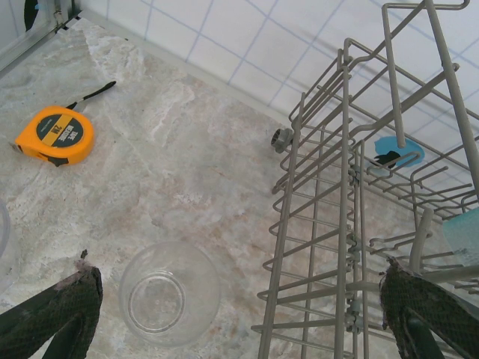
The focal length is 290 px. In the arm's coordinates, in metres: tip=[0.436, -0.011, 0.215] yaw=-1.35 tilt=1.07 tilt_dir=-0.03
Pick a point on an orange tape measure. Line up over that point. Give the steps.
Orange tape measure: pixel (56, 134)
Where the gripper would land: (148, 327)
Gap right in the picture ≈ -0.117 m
Gap up in the picture ≈ 0.167 m
Picture right, in the arm's axes = (cos(yaw), sin(yaw)) = (cos(-1.35), sin(-1.35)) = (0.219, -0.976)
Picture up, in the arm's axes = (-sin(yaw), cos(yaw)) = (0.976, 0.219)
Move = gap right × picture right + gap up × picture up = -0.117 × (0.219, -0.976) + 0.167 × (0.976, 0.219) = (0.137, 0.151) m
New position = tip + move = (0.436, -0.011) + (0.137, 0.151) = (0.573, 0.140) m
Length of the move = √(0.137² + 0.151²) = 0.204 m
Lined up before moving (within 0.02 m)? 0.204 ≥ 0.02, so no
